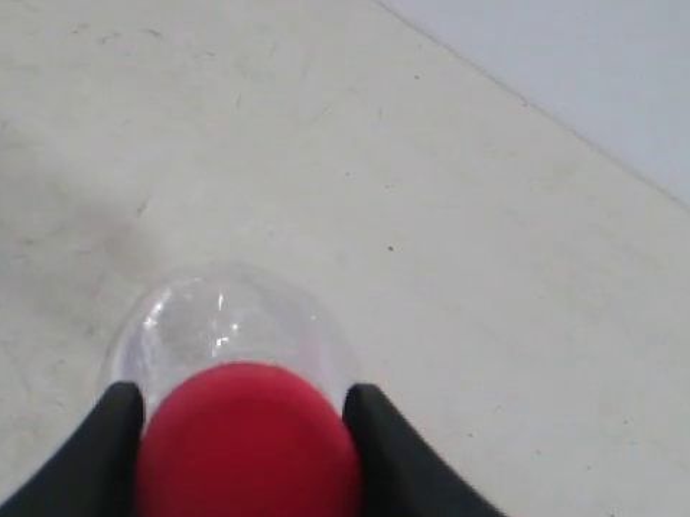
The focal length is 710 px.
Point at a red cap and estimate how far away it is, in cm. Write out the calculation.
Location: (250, 478)
Opposite edges: (136, 485), (360, 485)
Size in the image = 360 - 136 = 224 px
Real size ~ 2.9 cm
Depth = focal length * real size / size in the image = 710 * 2.9 / 224 = 9.2 cm
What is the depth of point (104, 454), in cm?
9.2
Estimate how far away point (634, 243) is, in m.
0.43
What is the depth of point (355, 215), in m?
0.38
